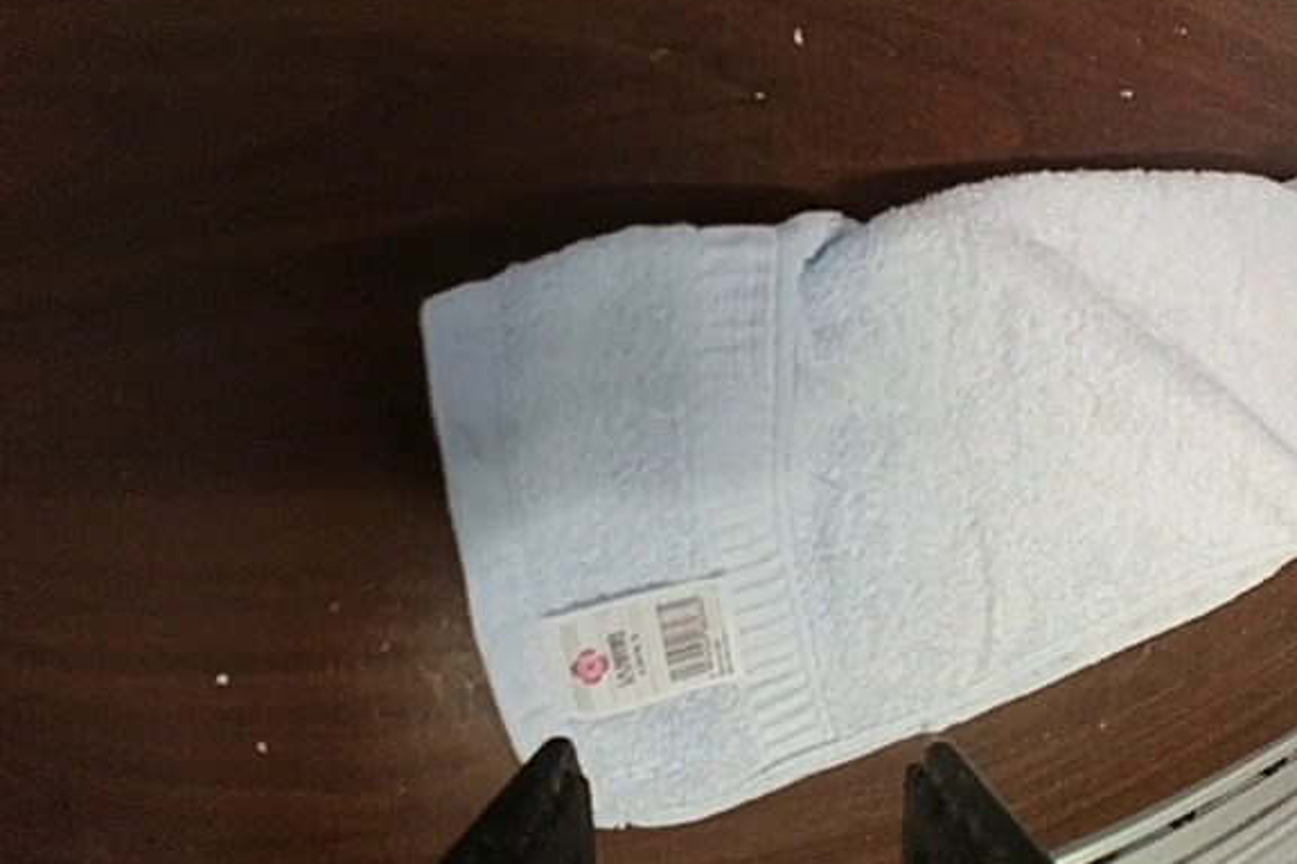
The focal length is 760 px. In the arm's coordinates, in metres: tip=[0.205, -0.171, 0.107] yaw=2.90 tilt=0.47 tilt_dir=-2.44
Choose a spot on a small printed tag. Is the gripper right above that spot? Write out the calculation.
Small printed tag: pixel (639, 650)
Where the gripper would land: (637, 577)
Offset right in the picture ≈ 0.001 m
Offset up in the picture ≈ -0.020 m
Picture right, in the arm's axes = (cos(yaw), sin(yaw)) = (cos(2.90), sin(2.90)) = (-0.971, 0.239)
Picture up, in the arm's axes = (-sin(yaw), cos(yaw)) = (-0.239, -0.971)
Move = offset right × picture right + offset up × picture up = 0.001 × (-0.971, 0.239) + (-0.020) × (-0.239, -0.971) = (0.004, 0.020) m
Target = tip + move = (0.205, -0.171) + (0.004, 0.020) = (0.209, -0.151) m
Length of the move = √(0.004² + 0.020²) = 0.02040 m
Lined up (within 0.02 m)? 0.02040 ≥ 0.02, so no
